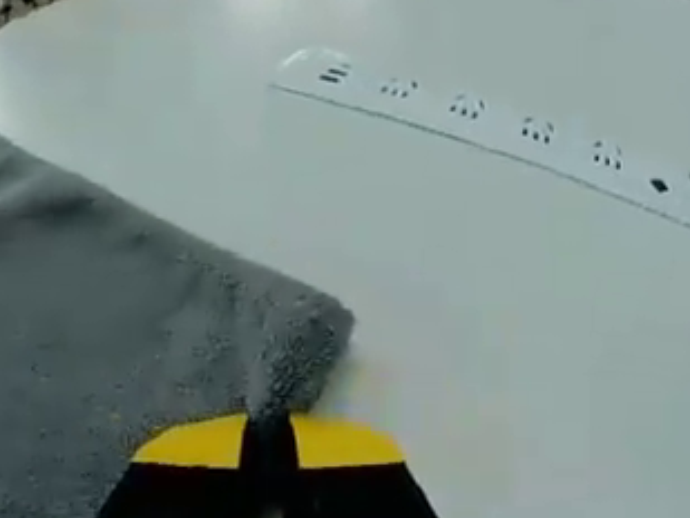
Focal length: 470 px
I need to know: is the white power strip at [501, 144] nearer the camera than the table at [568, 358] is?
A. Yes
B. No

B.

